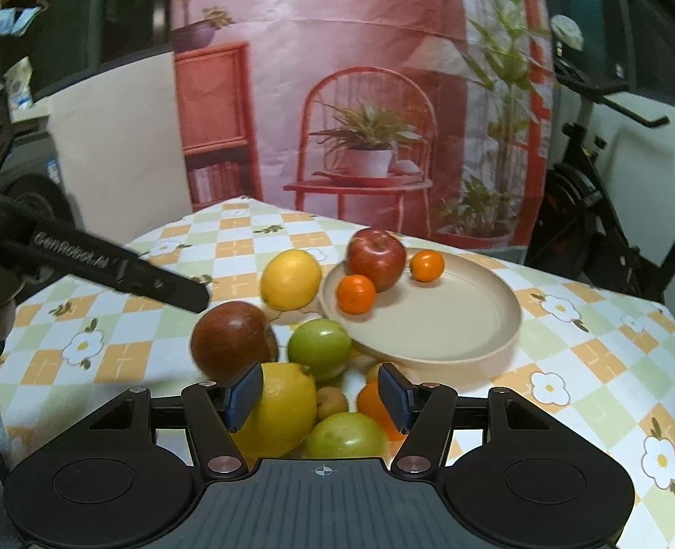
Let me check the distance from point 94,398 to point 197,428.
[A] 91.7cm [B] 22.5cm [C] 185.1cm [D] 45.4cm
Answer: B
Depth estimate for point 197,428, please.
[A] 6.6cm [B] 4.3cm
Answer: A
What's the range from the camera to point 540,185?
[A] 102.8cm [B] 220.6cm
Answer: A
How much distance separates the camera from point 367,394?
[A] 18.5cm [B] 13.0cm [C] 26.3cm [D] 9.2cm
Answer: A
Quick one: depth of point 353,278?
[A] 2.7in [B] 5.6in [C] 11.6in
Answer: C
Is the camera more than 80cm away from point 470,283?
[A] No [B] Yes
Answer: A
